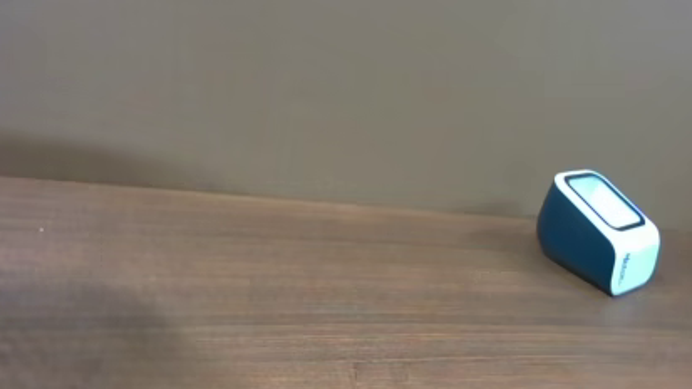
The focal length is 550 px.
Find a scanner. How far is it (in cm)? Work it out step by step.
Location: (597, 230)
Opposite edges: (545, 197), (656, 267)
Size in pixels = sqrt((656 - 545)^2 + (267 - 197)^2) = 131 px
True size: about 13.3 cm
Distance = focal length * true size / size in pixels = 550 * 13.3 / 131 = 55.8 cm
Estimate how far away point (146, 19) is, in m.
0.496
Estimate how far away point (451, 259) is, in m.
0.555
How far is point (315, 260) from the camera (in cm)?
50.3
